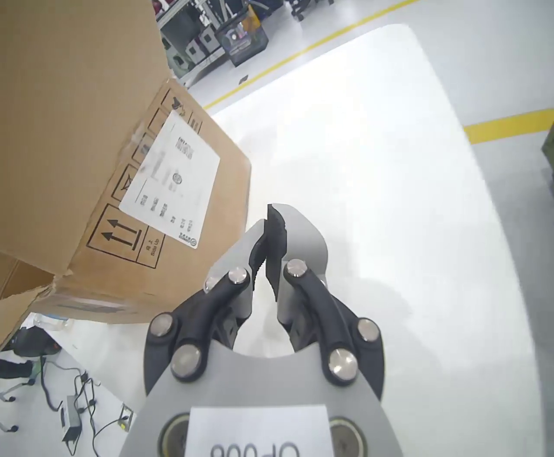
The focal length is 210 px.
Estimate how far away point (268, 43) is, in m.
2.240
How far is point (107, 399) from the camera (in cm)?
119.5
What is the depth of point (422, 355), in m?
0.119
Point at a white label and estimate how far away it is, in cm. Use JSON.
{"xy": [168, 194], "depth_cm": 18.2}
